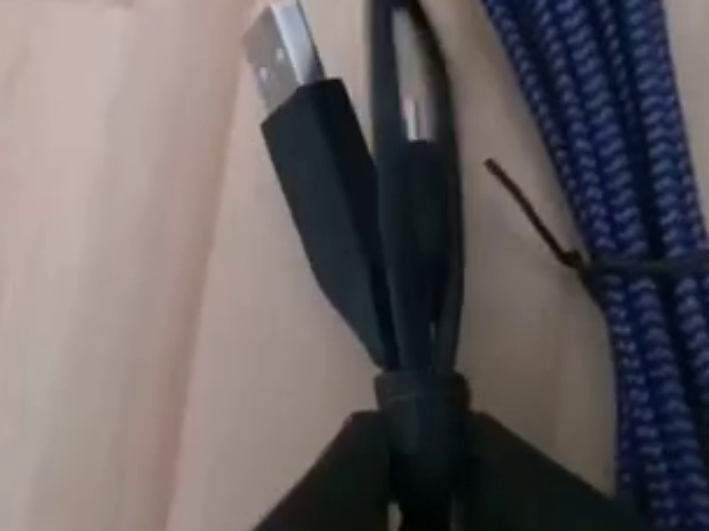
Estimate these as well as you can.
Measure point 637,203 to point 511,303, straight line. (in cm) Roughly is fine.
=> 2 centimeters
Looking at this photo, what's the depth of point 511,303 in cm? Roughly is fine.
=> 10 centimeters
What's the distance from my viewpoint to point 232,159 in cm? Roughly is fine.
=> 12 centimeters
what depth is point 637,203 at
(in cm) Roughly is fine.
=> 10 centimeters
